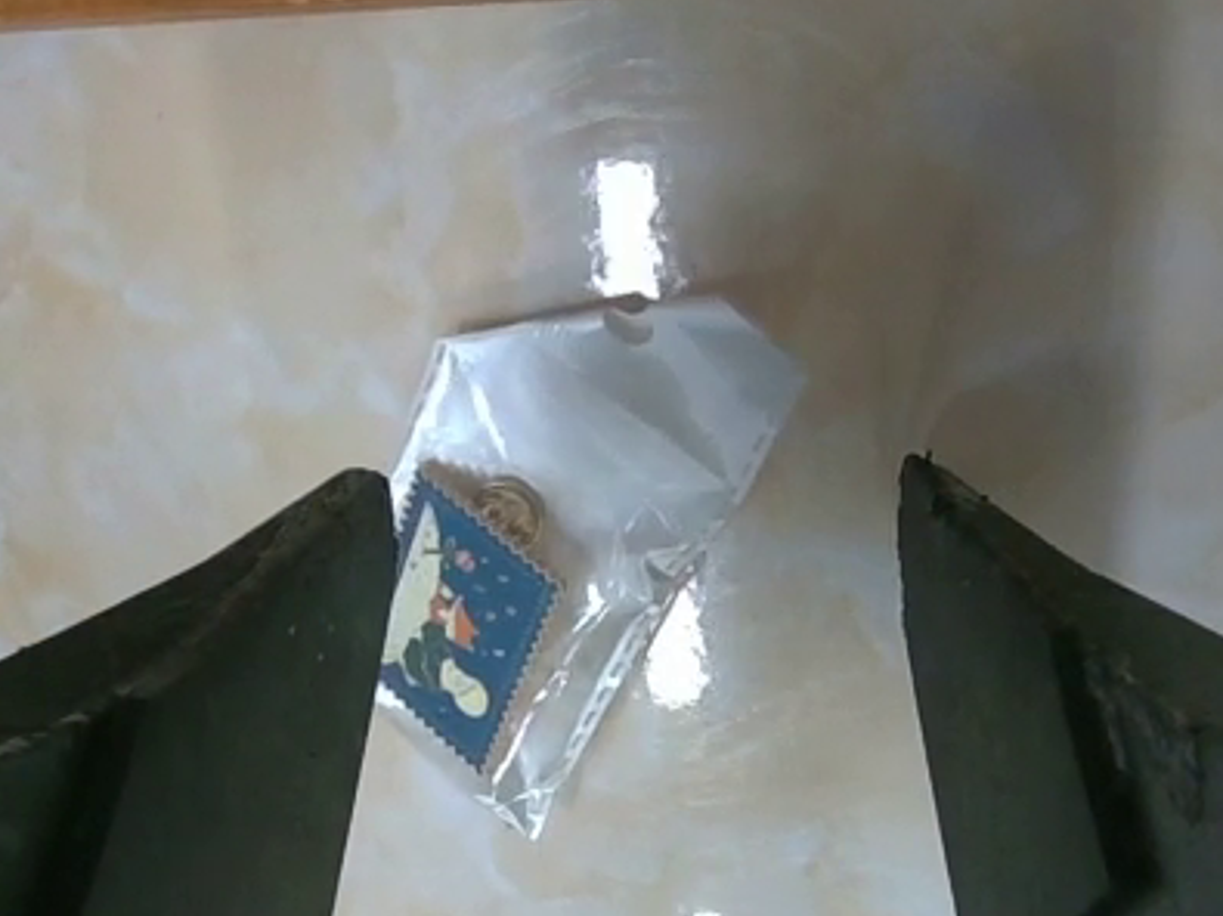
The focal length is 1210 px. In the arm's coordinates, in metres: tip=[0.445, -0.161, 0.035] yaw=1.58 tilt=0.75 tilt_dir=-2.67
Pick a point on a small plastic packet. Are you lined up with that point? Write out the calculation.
Small plastic packet: at (586, 447)
Where the gripper would land if it went straight down: (684, 461)
Offset right in the image ≈ -0.014 m
Offset up in the image ≈ 0.000 m
Image right, in the arm's axes = (cos(yaw), sin(yaw)) = (cos(1.58), sin(1.58)) = (-0.009, 1.000)
Image up, in the arm's axes = (-sin(yaw), cos(yaw)) = (-1.000, -0.009)
Move = offset right · image right + offset up · image up = -0.014 · (-0.009, 1.000) + 0.000 · (-1.000, -0.009) = (0.000, -0.014) m
Goal = tip + move = (0.445, -0.161) + (0.000, -0.014) = (0.445, -0.175) m
Length of the move = √(0.000² + (-0.014)²) = 0.014 m
Lined up (within 0.02 m)? 0.014 < 0.02, so yes
